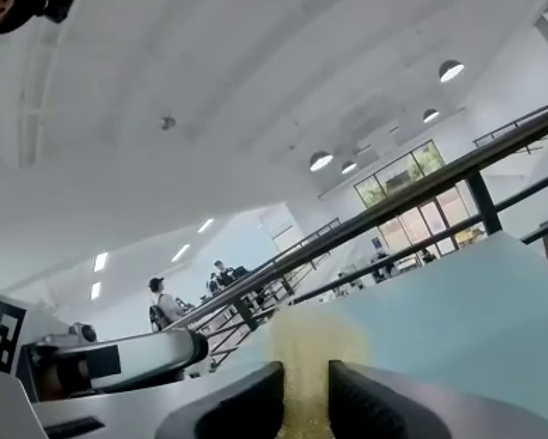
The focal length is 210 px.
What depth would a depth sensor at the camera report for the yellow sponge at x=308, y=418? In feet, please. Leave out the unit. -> 0.3
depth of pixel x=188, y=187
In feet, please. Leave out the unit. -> 11.7
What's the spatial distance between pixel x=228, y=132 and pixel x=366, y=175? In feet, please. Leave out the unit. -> 14.8
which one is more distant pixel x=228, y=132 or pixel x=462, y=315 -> pixel x=228, y=132
